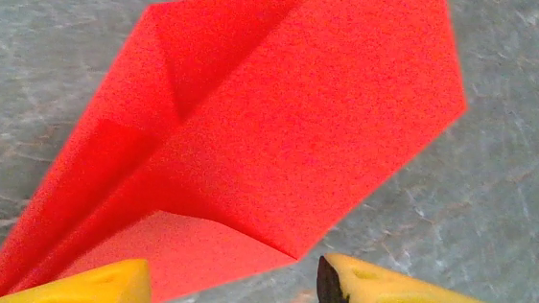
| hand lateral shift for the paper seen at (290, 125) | Right by 2.2 cm |
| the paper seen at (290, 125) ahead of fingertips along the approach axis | 6.3 cm |
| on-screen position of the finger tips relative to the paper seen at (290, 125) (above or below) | Below |
